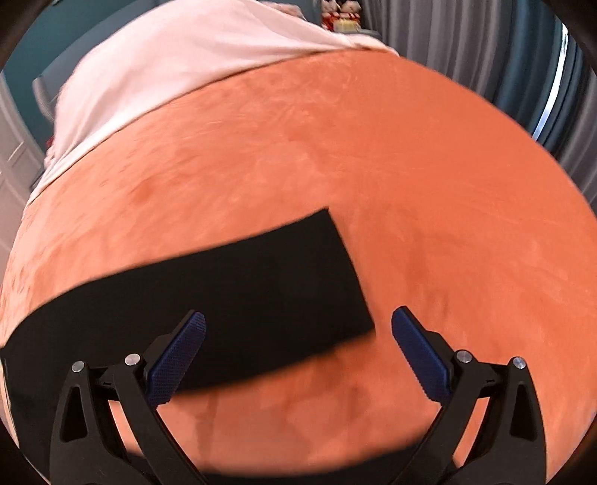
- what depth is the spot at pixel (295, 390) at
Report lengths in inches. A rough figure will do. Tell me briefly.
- The depth of the spot at pixel (295, 390) is 6 in.
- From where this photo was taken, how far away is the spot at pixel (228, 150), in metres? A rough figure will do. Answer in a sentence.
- The camera sees the spot at pixel (228, 150) at a depth of 0.33 m.
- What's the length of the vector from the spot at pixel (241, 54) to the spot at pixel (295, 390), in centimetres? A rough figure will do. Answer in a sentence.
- As the crow flies, the spot at pixel (241, 54) to the spot at pixel (295, 390) is 84 cm.
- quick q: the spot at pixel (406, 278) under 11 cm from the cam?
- No
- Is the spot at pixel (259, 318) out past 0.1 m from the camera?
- Yes
